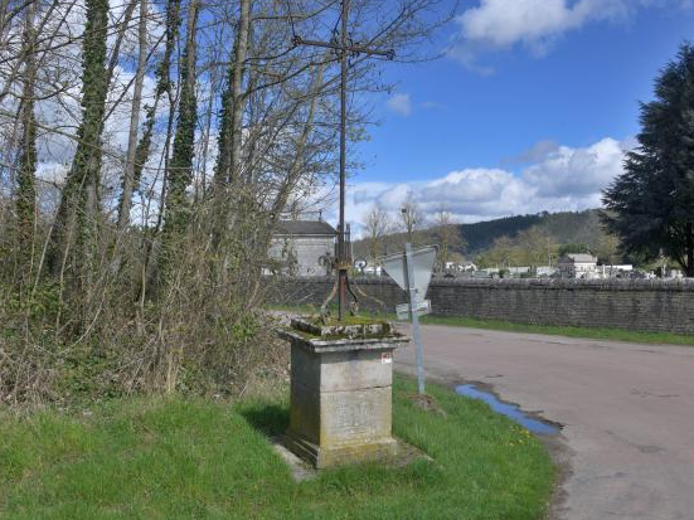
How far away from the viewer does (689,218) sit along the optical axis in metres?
33.3

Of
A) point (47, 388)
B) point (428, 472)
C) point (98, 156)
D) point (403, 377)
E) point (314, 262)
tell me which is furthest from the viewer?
point (314, 262)

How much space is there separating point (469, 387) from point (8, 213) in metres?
8.07

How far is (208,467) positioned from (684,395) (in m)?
8.30

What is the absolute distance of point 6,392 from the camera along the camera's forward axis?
23.6ft

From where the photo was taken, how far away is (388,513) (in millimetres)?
5279

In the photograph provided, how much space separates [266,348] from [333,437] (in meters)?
3.04

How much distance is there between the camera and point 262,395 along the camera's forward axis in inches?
327

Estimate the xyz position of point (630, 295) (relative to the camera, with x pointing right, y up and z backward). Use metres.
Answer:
(8.54, -1.06, -21.36)

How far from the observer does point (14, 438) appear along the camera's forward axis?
6.08 meters

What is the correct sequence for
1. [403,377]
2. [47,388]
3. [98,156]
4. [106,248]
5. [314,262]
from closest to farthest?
[47,388]
[106,248]
[98,156]
[403,377]
[314,262]

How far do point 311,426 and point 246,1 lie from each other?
838 centimetres

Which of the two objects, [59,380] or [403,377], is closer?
[59,380]

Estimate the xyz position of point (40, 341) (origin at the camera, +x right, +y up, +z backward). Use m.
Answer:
(-3.39, -0.91, -7.77)

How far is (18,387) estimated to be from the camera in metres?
7.16

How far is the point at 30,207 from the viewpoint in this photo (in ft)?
28.1

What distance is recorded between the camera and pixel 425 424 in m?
7.77

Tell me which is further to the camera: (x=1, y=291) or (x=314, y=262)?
(x=314, y=262)

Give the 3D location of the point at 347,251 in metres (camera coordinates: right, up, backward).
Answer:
(0.00, 0.09, -7.09)

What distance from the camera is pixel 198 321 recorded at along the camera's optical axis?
8.21 meters

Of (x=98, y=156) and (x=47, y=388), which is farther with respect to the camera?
(x=98, y=156)

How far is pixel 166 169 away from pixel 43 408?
12.4 feet

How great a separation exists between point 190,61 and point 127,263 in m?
4.41
